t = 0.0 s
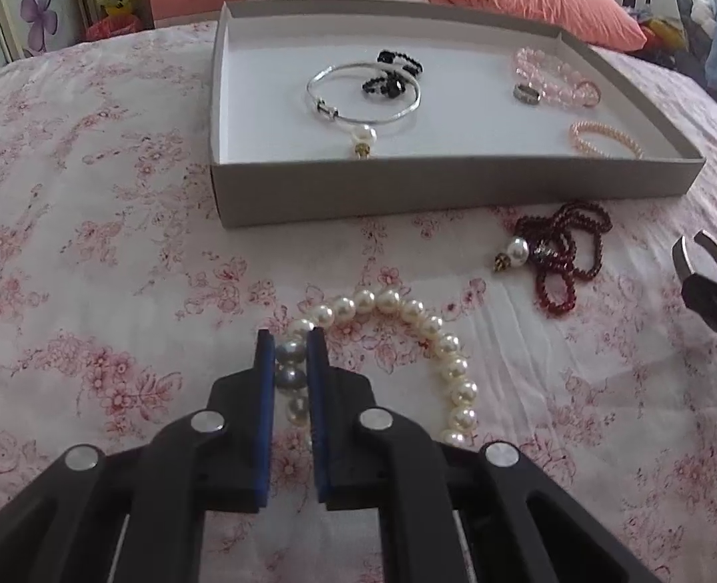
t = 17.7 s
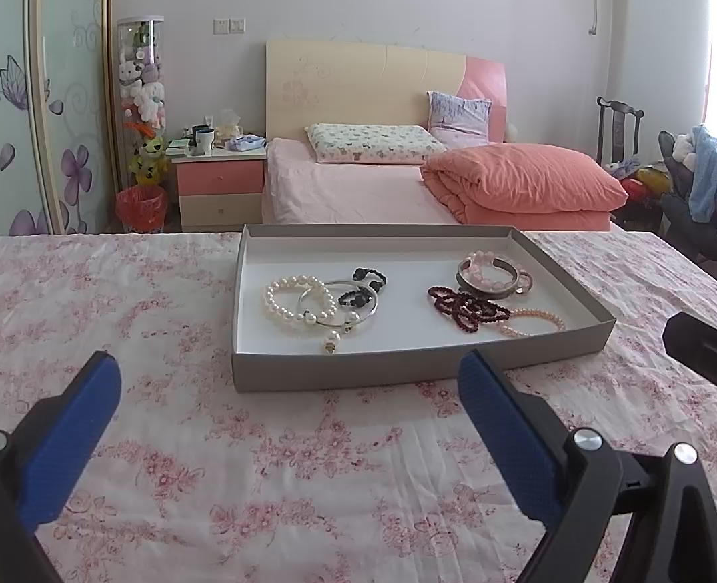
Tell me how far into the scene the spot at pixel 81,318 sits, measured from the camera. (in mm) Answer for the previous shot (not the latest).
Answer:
about 133 mm
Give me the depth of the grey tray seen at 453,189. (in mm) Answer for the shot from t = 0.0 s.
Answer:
about 174 mm
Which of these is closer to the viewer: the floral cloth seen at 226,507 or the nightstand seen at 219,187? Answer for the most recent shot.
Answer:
the floral cloth
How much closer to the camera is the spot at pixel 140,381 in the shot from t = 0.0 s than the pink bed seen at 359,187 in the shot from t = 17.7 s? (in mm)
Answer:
1446 mm
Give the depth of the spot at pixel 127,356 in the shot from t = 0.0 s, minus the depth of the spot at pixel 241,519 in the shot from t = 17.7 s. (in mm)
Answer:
-58 mm
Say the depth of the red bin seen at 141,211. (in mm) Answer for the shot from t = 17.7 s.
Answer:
about 1725 mm
